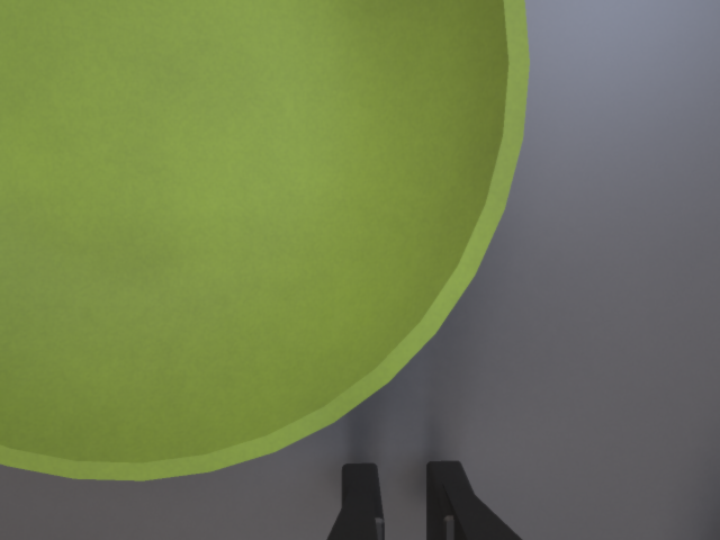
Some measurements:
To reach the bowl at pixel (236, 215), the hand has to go left.
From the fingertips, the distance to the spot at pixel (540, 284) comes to 5.0 cm.
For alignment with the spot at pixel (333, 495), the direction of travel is left.
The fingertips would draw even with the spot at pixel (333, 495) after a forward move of 0.8 cm.
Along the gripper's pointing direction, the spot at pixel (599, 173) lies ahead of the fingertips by 0.5 cm.
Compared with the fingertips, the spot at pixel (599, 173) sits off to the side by 3.8 cm right.
